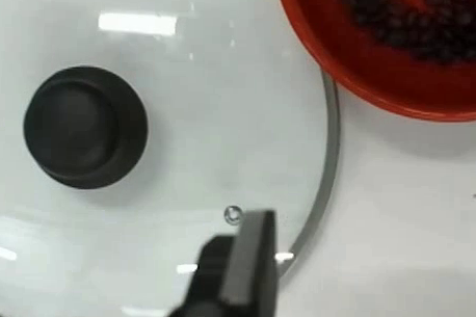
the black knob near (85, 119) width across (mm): 55
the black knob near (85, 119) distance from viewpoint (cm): 34.7
